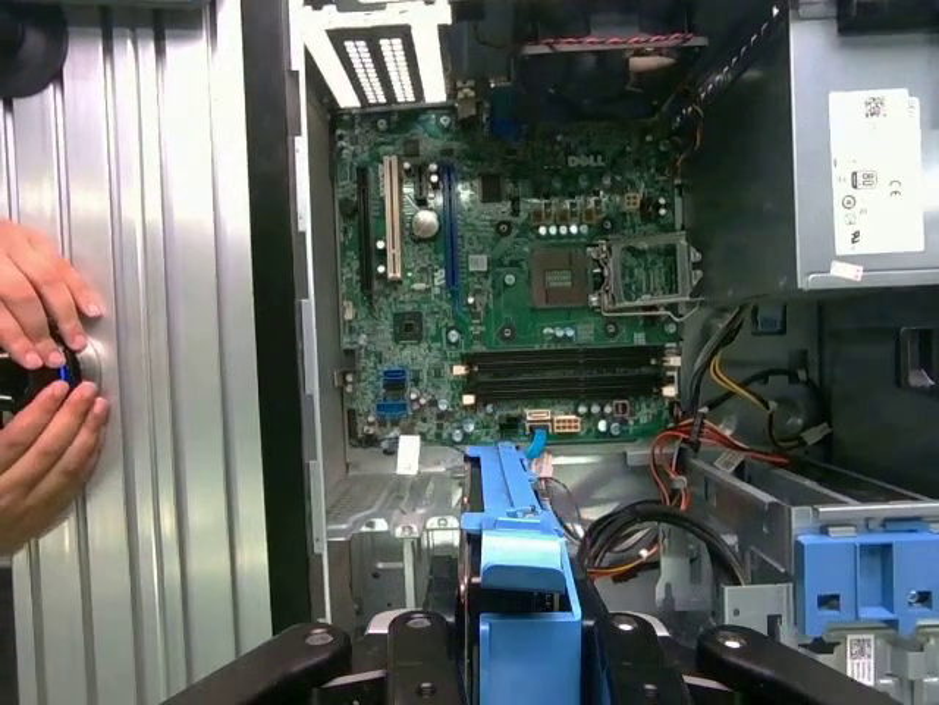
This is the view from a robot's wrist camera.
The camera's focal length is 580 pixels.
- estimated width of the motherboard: 24.6 cm
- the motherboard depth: 42.0 cm
